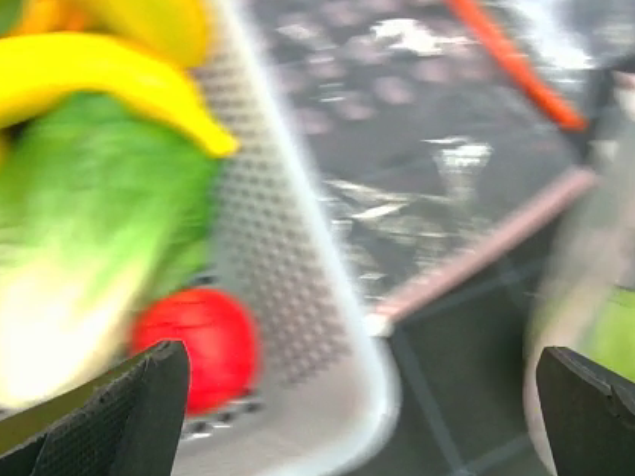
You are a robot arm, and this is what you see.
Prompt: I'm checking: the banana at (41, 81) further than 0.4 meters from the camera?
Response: No

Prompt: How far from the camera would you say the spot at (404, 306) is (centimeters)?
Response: It's about 40.5 centimeters away.

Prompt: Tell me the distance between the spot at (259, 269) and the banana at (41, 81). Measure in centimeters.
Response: Straight line: 13.9 centimeters.

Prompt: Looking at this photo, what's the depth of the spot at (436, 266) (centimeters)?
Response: Approximately 42.3 centimeters.

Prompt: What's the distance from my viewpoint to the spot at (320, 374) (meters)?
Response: About 0.297 meters.

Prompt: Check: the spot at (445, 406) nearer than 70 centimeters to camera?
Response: Yes

